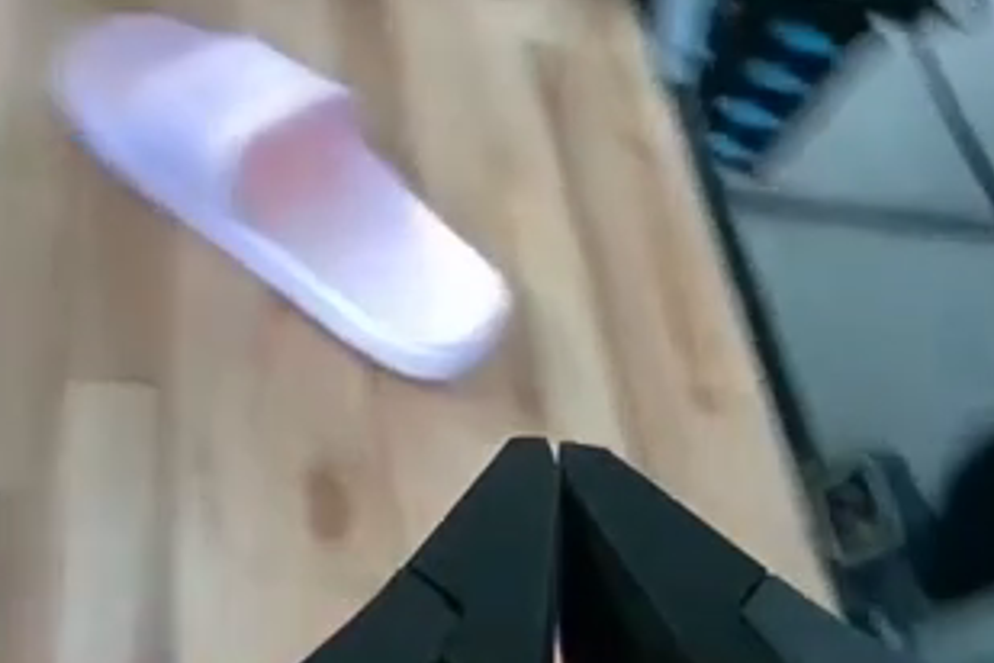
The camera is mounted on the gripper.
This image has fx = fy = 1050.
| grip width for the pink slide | 0.10 m. |
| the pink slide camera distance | 0.49 m. |
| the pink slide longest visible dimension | 0.26 m. |
